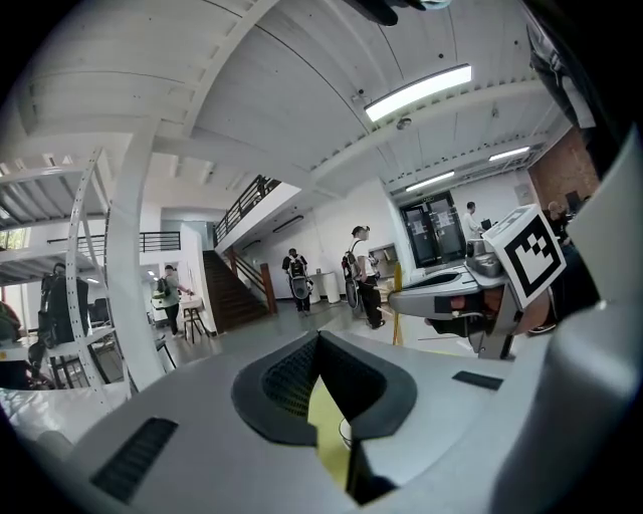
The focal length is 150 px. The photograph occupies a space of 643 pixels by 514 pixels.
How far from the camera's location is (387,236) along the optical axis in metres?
3.045

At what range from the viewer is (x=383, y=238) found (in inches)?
122.16

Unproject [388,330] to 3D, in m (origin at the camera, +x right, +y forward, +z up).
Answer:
(1.014, 2.016, -1.090)

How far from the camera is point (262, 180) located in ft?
12.268

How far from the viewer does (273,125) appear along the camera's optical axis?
4.630 ft

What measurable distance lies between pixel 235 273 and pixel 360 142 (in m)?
4.976

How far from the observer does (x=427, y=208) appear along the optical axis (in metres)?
4.465

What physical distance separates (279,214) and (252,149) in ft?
7.808

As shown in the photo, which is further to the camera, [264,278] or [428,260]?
[428,260]

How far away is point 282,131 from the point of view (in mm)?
1520

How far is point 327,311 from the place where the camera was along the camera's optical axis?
2.990 meters

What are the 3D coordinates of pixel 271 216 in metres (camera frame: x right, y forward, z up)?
(-1.150, 3.441, 0.988)

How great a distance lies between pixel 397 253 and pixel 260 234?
4.170 m

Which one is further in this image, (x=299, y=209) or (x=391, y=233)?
(x=299, y=209)

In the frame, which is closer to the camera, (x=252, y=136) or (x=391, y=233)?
(x=252, y=136)

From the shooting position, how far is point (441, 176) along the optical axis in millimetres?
2534

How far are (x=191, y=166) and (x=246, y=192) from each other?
323.8cm
